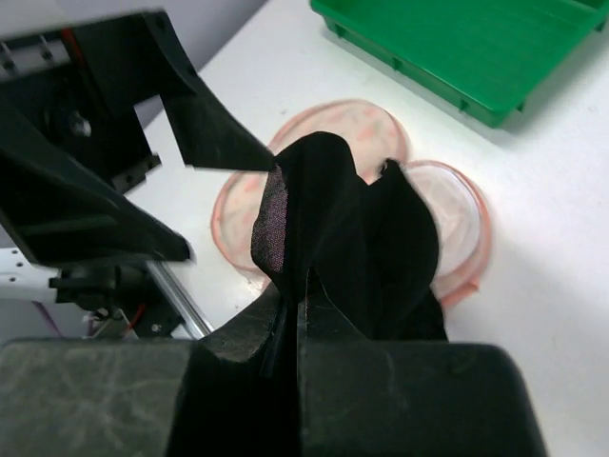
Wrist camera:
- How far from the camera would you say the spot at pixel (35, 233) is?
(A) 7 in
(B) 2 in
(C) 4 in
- A
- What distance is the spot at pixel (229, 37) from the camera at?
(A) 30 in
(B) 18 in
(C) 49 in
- A
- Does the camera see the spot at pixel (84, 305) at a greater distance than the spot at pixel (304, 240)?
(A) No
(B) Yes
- B
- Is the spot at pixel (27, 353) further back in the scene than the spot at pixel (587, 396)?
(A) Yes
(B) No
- B
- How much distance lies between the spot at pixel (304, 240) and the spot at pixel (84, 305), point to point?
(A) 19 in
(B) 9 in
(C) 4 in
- A
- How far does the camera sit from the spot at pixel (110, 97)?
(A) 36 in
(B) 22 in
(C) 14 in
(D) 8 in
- D
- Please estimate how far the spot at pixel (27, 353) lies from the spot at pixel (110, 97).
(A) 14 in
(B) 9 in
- B
